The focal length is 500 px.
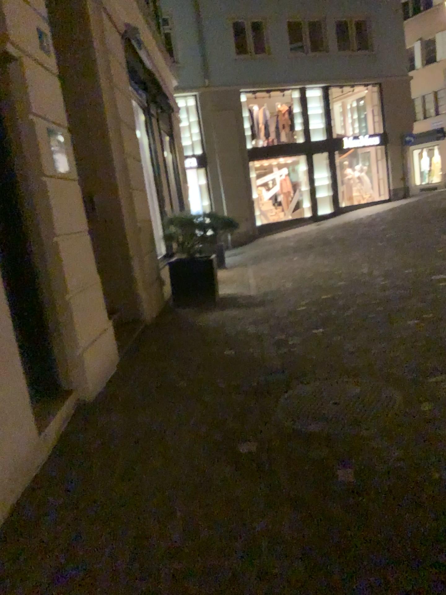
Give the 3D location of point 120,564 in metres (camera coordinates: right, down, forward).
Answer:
(-0.36, 0.98, 1.78)

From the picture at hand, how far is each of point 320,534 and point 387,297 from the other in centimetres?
326

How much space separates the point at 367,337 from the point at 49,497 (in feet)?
8.34

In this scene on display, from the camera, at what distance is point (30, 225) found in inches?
121

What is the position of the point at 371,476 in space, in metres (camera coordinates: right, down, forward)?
(0.63, 0.78, 2.10)

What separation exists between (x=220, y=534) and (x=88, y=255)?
2.41 meters

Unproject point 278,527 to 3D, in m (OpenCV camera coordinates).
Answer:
(0.22, 0.90, 1.89)

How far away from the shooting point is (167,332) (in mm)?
4914

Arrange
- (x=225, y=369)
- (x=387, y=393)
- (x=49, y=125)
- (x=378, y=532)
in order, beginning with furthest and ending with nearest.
(x=225, y=369)
(x=49, y=125)
(x=387, y=393)
(x=378, y=532)

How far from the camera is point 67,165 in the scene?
3.32 m

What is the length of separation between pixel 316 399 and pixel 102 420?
1263mm

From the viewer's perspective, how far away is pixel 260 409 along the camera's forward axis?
291 centimetres

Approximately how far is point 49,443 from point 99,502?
0.66 metres

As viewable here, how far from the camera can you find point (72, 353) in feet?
10.8

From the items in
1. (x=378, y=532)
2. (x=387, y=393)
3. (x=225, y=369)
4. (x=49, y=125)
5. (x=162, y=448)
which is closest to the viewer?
(x=378, y=532)

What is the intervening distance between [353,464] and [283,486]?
0.33m

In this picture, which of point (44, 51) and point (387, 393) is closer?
point (387, 393)

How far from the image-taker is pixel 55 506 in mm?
2139

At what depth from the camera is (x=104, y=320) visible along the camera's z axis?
12.4ft

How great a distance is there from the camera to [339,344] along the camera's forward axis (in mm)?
3795

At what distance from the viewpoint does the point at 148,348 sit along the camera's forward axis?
4406 mm

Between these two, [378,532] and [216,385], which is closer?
[378,532]

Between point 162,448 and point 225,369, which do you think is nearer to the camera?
point 162,448
